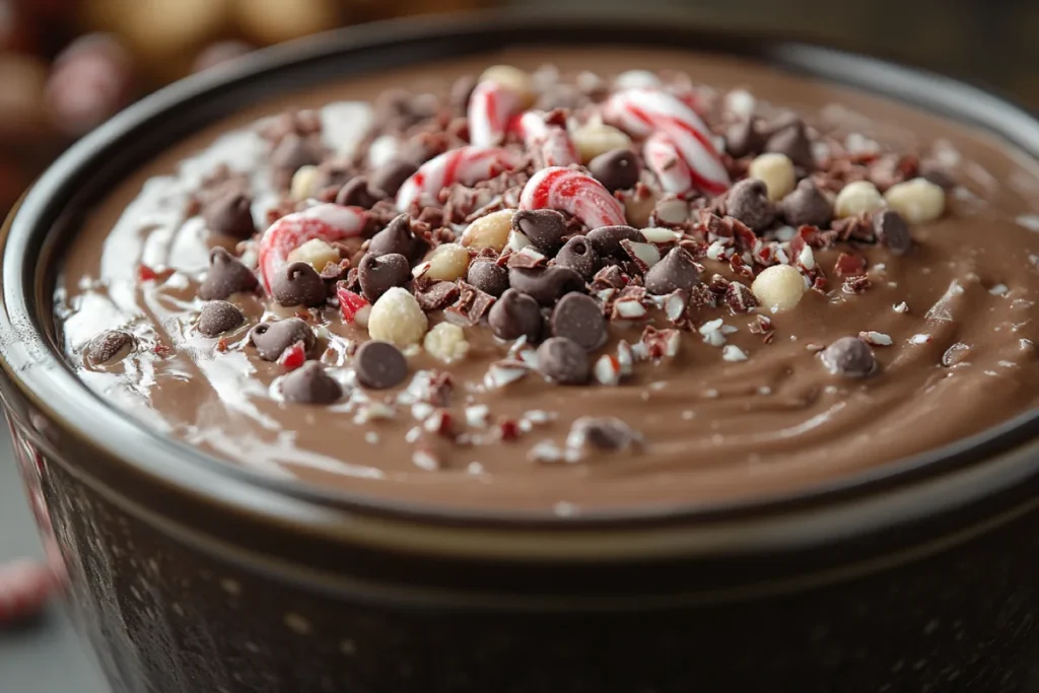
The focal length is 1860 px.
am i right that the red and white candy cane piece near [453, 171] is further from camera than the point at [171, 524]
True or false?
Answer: True
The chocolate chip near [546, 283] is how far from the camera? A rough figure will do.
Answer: 26 centimeters
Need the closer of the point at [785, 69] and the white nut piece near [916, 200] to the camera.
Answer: The white nut piece near [916, 200]
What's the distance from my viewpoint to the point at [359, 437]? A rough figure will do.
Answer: 25 centimeters
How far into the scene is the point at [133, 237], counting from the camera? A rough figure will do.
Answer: 31 centimeters
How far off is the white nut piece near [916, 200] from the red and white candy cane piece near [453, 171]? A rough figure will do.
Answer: 7 centimeters
